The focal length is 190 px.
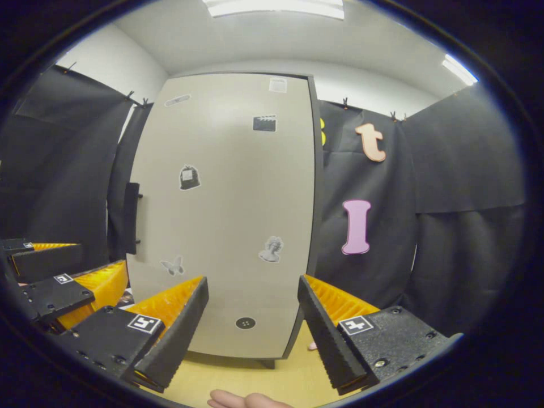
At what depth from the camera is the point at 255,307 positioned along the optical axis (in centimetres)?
31.5

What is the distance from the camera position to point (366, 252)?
0.856 metres

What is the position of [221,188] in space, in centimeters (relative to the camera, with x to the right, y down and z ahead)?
(-9.6, -3.4, 33.8)

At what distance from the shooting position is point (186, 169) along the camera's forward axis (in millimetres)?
328

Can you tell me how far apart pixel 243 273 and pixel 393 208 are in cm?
93.8

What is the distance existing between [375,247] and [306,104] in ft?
2.908

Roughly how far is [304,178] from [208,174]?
18.7cm

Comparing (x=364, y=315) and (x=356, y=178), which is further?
(x=356, y=178)

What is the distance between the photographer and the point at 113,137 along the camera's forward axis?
74.2cm

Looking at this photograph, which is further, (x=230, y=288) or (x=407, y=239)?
(x=407, y=239)

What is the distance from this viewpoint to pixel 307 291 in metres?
0.127

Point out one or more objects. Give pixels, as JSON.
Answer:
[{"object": "handle", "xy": [131, 219]}]

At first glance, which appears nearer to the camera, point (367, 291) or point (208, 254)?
point (208, 254)

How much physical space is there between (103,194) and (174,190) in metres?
0.925

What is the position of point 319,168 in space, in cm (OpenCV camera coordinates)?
(9.5, -7.9, 34.6)

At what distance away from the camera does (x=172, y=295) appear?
9.7 centimetres

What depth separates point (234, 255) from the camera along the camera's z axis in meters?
0.320

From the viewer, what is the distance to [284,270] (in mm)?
327
